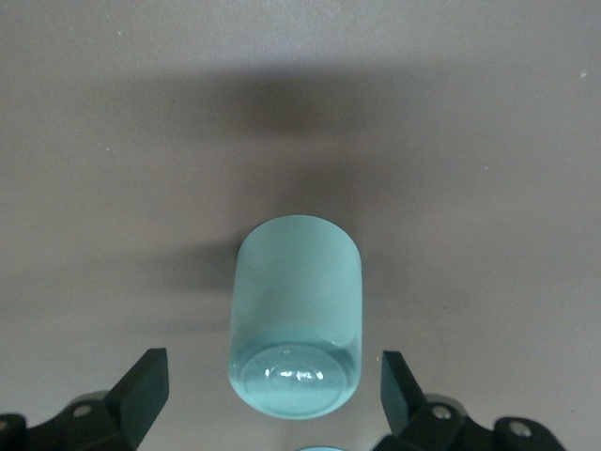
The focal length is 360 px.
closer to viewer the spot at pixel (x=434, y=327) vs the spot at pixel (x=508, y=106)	the spot at pixel (x=508, y=106)
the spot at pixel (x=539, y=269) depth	0.219 meters
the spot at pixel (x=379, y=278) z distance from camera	0.223 meters
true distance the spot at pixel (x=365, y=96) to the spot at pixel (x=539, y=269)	0.151 meters
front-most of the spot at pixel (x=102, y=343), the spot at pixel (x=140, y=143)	the spot at pixel (x=140, y=143)
